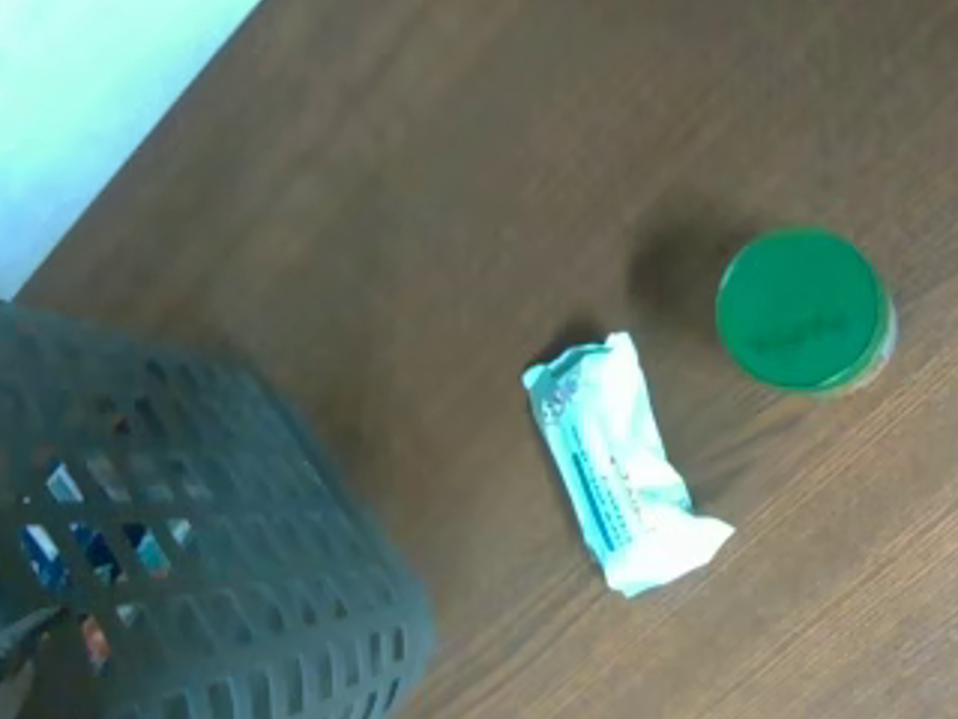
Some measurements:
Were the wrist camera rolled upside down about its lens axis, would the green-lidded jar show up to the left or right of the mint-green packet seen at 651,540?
Left.
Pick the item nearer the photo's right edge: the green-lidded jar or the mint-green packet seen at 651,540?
The green-lidded jar.
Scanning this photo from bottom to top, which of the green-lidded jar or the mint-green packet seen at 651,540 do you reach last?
The green-lidded jar.
